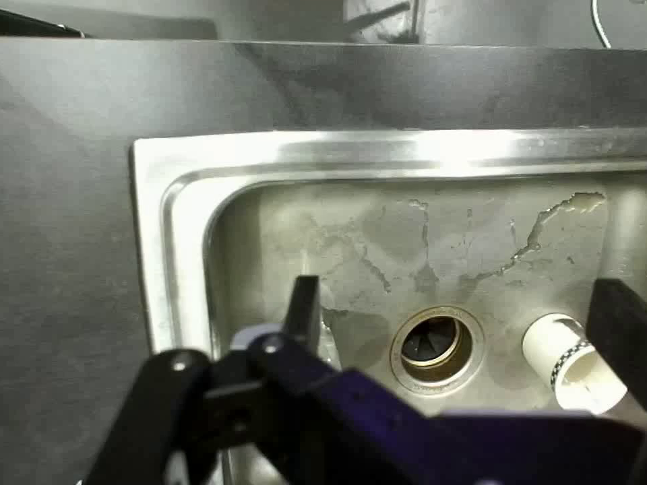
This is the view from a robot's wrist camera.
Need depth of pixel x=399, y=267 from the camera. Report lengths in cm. 53 centimetres
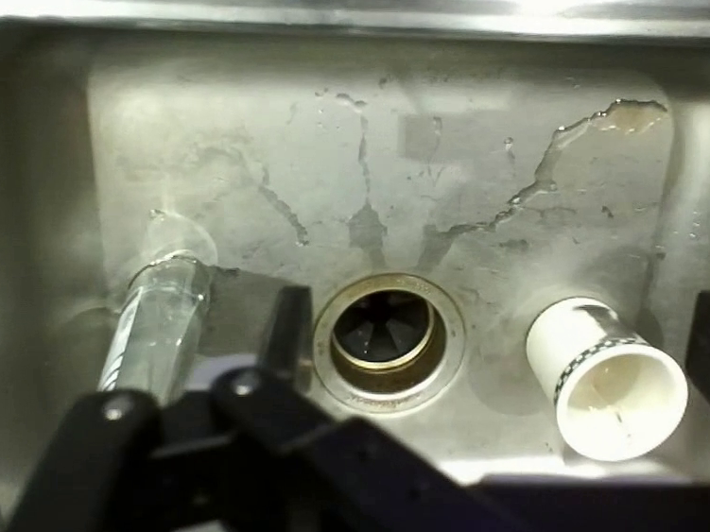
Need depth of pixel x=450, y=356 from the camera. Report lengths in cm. 53 centimetres
